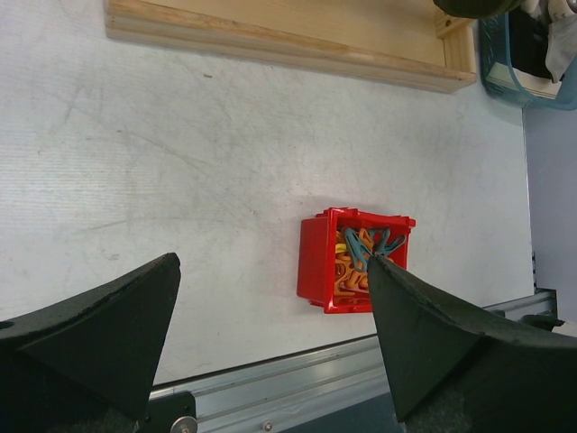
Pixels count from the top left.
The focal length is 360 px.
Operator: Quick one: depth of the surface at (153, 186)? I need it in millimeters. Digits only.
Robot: 382
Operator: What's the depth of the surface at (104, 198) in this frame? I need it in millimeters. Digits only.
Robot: 357
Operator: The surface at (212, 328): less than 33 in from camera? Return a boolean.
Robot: True
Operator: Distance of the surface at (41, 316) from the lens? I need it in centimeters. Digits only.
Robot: 8.2
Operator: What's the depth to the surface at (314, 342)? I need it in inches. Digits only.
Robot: 18.7
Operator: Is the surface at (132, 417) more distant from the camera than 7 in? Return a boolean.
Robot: False
